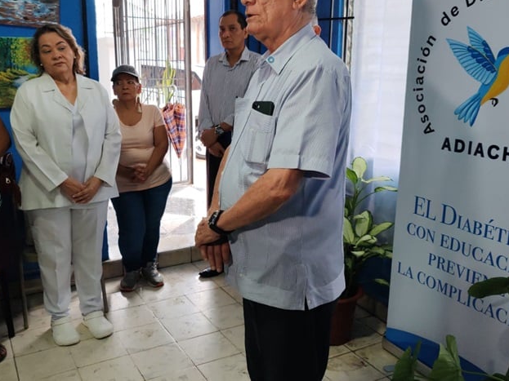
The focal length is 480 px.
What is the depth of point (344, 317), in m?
2.451
